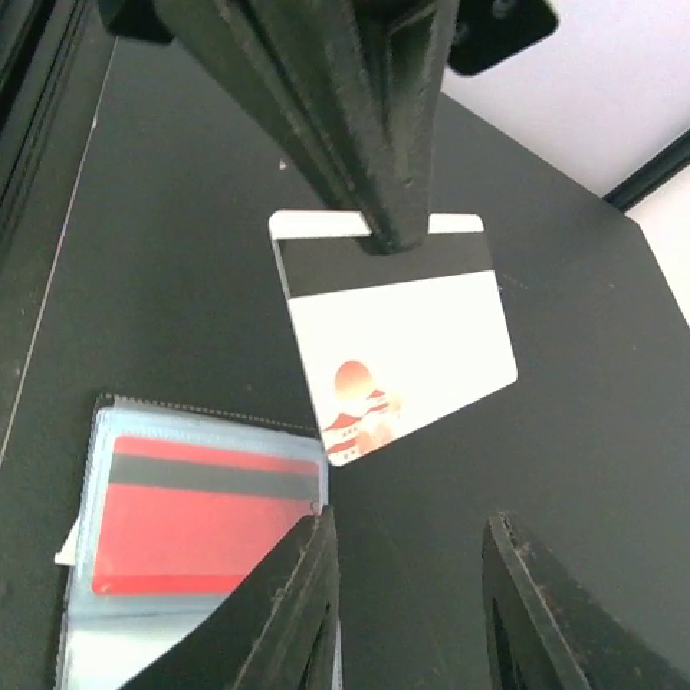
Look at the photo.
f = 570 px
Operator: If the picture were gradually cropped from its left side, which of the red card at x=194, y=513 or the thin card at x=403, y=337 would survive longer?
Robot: The thin card.
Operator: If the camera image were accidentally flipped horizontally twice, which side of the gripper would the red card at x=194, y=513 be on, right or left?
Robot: Left.
